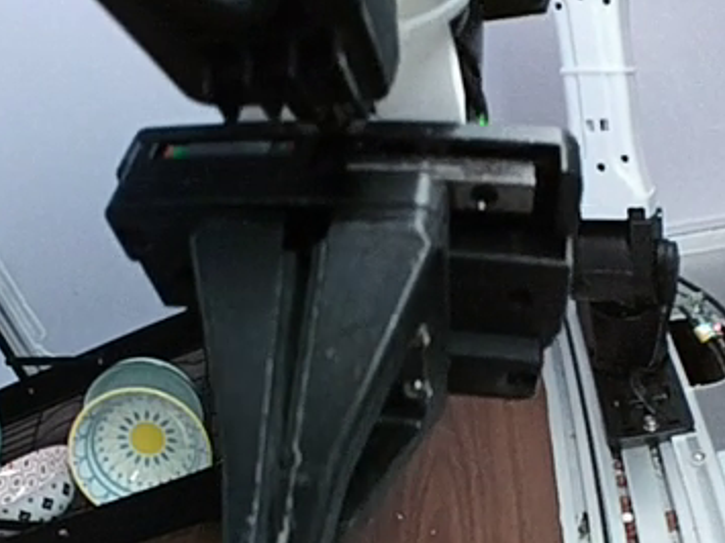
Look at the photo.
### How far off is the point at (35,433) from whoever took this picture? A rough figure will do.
About 0.70 m

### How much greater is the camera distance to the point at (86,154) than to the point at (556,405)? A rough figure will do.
About 0.22 m

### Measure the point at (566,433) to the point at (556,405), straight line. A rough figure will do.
About 0.04 m

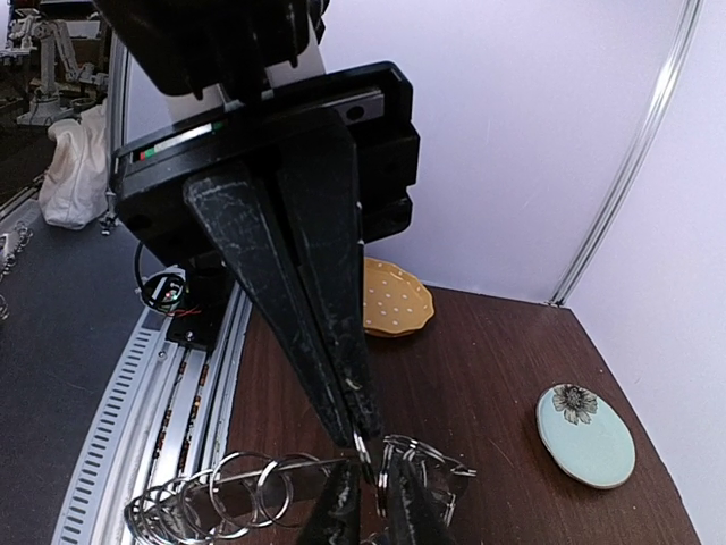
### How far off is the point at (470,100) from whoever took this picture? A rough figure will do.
About 0.62 m

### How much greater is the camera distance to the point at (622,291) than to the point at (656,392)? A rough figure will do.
About 0.14 m

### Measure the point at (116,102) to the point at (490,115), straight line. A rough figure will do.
About 0.67 m

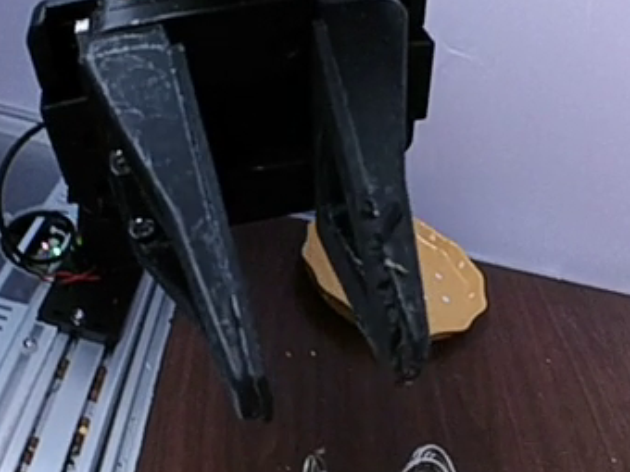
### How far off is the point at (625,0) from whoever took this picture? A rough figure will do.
About 0.61 m

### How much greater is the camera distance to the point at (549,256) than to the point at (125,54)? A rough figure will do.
About 0.69 m

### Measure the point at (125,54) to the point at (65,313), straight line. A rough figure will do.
About 0.40 m

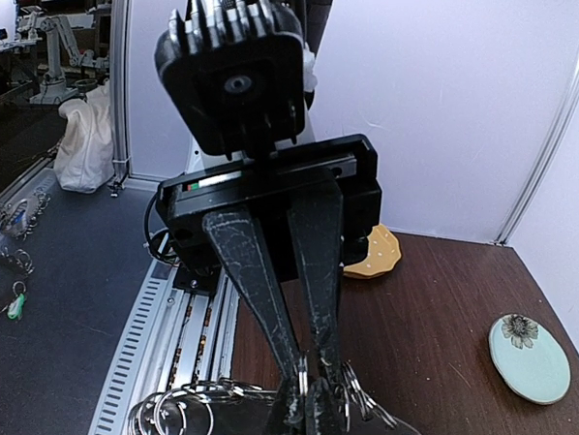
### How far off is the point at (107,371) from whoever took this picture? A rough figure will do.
About 0.35 m

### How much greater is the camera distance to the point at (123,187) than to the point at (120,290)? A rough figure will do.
About 0.21 m

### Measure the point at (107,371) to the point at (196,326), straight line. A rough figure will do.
About 0.14 m

